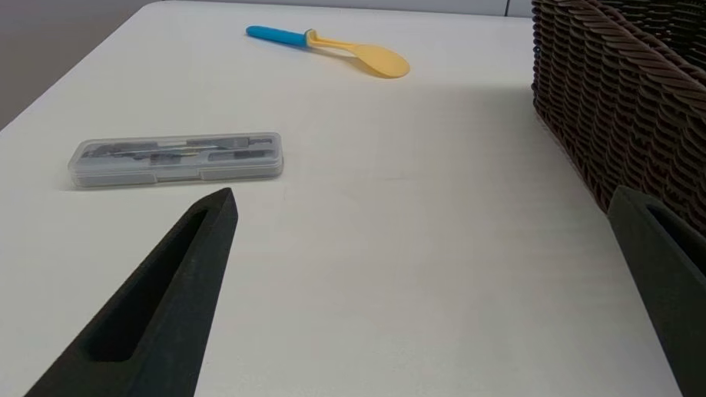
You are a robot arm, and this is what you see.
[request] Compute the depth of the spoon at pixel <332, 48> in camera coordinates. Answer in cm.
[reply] Somewhere near 49.8 cm.
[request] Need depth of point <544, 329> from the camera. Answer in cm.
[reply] About 23.1 cm.
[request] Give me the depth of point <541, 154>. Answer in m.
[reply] Roughly 0.353 m.
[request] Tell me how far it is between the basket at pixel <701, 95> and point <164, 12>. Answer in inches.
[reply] It's about 21.4 in.
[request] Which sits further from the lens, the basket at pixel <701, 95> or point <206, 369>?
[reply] Point <206, 369> is deeper.
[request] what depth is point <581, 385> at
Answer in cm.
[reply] It's about 20.7 cm away.
